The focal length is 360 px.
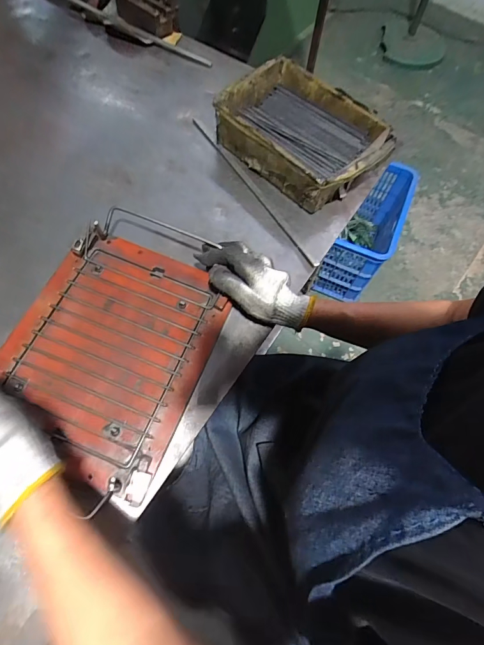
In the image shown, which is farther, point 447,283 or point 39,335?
point 447,283

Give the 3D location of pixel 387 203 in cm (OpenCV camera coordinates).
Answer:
(52.3, -42.7, 129.7)

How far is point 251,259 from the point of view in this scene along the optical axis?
0.466 meters

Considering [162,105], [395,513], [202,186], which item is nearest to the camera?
[395,513]

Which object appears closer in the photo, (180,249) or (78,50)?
(180,249)

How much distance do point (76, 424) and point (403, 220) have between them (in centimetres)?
108.2

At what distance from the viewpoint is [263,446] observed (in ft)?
1.668

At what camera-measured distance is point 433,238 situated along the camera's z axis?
1456 millimetres

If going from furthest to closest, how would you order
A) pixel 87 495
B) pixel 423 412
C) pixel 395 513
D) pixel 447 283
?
1. pixel 447 283
2. pixel 87 495
3. pixel 423 412
4. pixel 395 513

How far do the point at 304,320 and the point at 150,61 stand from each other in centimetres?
65.8

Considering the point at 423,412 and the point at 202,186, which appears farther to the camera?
the point at 202,186

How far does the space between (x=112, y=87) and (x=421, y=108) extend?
1581mm

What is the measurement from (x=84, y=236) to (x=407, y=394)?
1.481 ft

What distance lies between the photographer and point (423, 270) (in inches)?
55.09

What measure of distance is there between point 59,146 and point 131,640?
66.9 cm

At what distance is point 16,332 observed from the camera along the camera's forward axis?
1.530 ft

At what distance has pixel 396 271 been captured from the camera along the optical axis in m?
1.379

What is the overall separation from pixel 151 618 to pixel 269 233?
478 millimetres

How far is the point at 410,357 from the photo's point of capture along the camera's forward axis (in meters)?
0.304

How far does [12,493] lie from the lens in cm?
31.1

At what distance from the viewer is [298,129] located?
0.604 metres

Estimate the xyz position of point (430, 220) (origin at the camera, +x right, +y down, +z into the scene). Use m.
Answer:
(0.775, -0.418, 1.485)

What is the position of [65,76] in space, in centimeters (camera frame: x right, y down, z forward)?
(-33.6, -46.8, 68.9)
